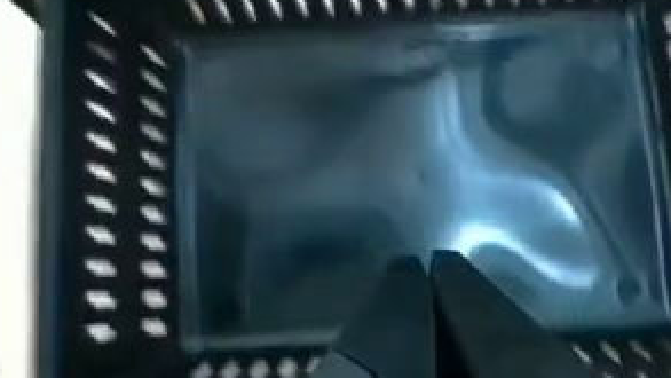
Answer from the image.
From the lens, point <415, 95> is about 0.211 metres away.
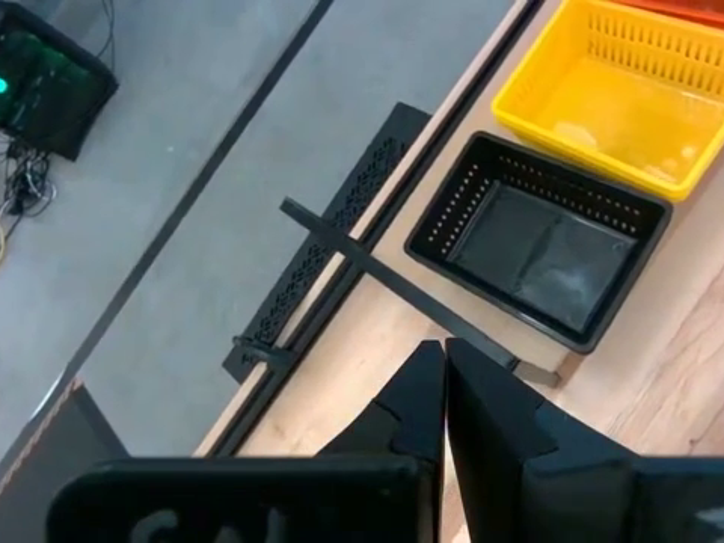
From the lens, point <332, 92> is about 1.831 metres away.
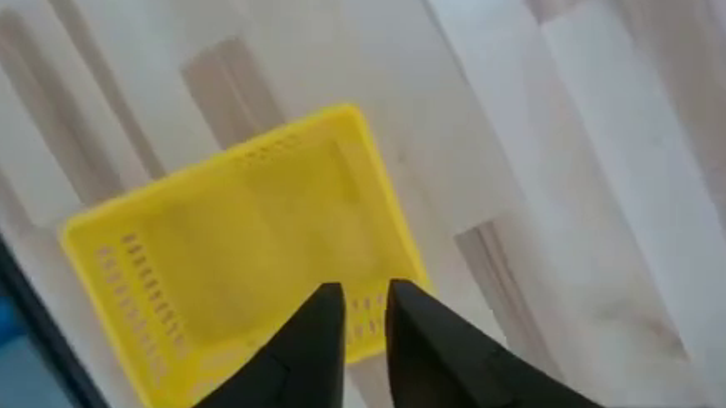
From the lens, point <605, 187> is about 0.304 metres away.
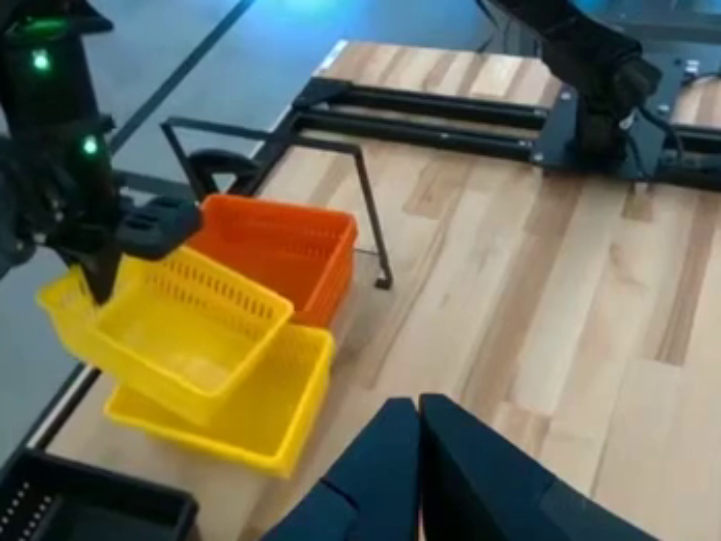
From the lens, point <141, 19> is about 3.199 metres away.
